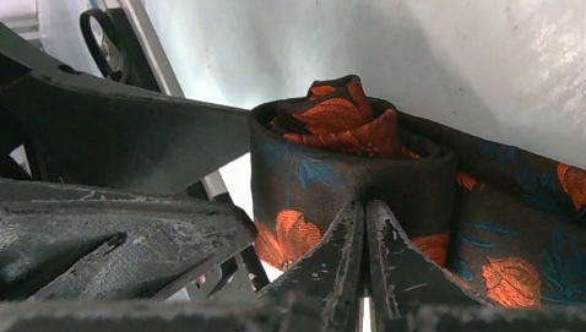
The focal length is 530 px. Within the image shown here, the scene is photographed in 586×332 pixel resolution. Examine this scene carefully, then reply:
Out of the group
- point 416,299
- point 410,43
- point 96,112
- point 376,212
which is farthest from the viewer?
point 96,112

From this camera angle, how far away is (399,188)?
0.446 ft

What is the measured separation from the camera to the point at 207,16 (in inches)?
10.48

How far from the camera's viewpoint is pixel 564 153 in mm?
119

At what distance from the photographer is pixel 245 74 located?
249 millimetres

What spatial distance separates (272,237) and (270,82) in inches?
3.59

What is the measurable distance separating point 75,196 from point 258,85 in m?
0.109

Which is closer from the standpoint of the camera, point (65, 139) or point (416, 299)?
point (416, 299)

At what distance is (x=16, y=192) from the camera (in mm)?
148

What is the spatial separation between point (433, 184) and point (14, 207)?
0.108 metres

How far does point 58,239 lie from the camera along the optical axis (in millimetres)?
153

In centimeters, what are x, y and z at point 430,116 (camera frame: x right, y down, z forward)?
(4.2, -1.5, 15.4)

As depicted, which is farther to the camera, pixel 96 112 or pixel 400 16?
pixel 96 112

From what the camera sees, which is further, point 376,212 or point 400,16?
point 400,16

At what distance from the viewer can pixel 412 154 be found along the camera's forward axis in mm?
159

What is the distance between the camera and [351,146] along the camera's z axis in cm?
14.7

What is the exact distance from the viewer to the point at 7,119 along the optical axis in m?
0.218

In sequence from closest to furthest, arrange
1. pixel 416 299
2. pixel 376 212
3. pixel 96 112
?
pixel 416 299 → pixel 376 212 → pixel 96 112

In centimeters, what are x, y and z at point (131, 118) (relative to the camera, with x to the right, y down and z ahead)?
(-6.2, -1.9, 21.7)

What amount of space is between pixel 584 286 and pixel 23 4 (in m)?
0.669

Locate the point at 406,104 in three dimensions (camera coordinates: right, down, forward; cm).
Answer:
(3.6, -1.9, 16.2)

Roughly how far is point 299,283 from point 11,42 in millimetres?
182

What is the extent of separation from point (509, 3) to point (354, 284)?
0.255 ft
